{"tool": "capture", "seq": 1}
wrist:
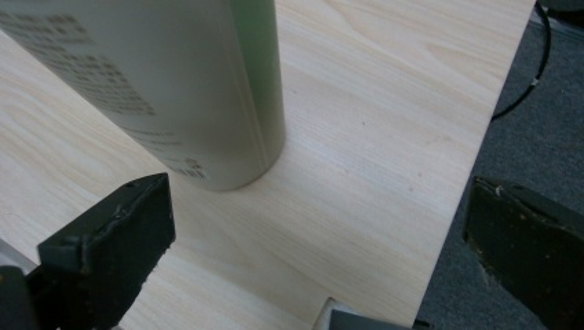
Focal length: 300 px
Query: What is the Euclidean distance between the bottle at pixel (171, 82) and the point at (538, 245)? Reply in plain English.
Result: 10.1 centimetres
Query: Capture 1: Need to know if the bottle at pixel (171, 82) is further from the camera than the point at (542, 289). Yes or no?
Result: yes
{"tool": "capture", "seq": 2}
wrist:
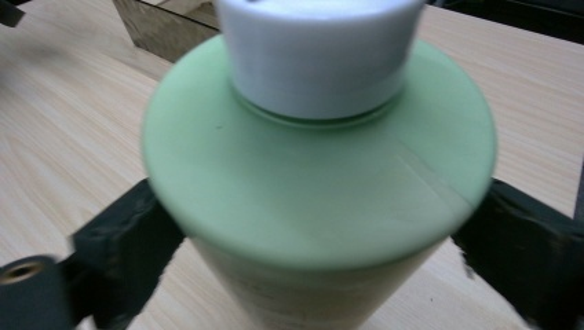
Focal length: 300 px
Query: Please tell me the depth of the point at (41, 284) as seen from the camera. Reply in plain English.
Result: Depth: 5.4 centimetres.
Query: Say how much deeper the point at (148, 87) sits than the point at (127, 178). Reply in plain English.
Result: 8.3 centimetres farther.
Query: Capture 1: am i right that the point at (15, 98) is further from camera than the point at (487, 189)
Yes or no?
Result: yes
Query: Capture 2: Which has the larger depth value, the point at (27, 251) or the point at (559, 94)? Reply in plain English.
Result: The point at (559, 94), it's more distant.
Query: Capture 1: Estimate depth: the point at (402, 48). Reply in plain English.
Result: The depth is 21.9 centimetres.
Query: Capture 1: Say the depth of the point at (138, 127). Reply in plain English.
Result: About 11.0 centimetres.
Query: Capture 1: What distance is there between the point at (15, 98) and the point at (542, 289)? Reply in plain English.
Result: Best guess: 29.8 centimetres.
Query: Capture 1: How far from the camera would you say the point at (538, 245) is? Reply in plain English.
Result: Close to 6.4 centimetres.
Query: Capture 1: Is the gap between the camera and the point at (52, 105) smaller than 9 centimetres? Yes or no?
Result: no
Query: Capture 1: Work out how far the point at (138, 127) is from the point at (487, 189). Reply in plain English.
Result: Looks like 11.4 centimetres.
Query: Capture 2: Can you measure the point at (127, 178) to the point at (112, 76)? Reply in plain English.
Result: Close to 17.7 centimetres.
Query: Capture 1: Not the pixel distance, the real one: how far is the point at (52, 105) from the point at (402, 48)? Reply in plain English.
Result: roughly 25.2 centimetres
